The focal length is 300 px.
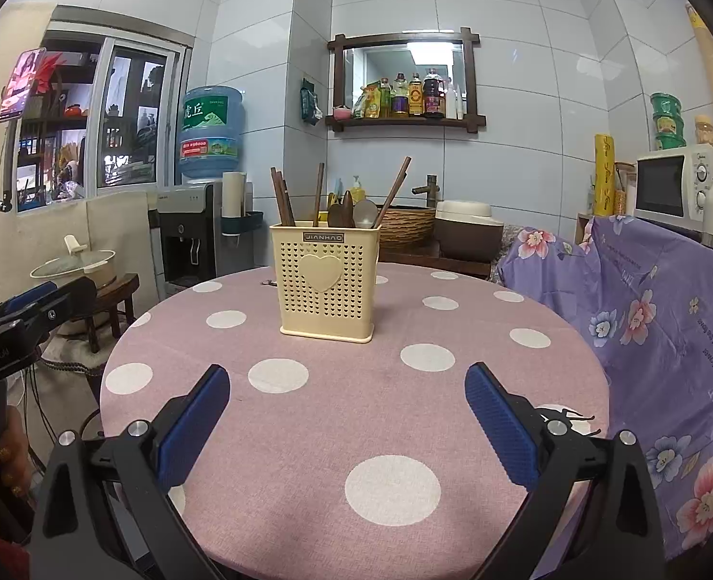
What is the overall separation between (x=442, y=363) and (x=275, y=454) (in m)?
0.23

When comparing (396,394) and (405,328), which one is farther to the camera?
(405,328)

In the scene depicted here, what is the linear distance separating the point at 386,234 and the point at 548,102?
41.85 inches

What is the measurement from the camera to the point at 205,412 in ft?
0.27

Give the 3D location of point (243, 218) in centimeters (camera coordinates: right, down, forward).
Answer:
(-40.9, -25.6, 99.1)

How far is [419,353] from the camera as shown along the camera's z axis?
1.223 ft

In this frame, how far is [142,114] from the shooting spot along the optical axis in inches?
34.29

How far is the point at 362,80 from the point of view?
1.24m

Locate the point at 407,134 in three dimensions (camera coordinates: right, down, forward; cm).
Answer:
(24.7, -73.5, 125.0)

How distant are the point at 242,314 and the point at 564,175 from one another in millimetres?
1423

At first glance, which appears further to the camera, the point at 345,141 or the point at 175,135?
the point at 345,141

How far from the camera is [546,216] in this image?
1.15 metres

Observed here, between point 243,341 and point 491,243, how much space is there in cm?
77.7

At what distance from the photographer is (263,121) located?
104.0 centimetres

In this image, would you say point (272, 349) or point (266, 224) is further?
point (266, 224)

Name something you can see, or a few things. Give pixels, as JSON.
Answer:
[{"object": "purple flowered cloth", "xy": [653, 308]}]

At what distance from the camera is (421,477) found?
0.19m

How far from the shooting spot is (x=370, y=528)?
0.15 m
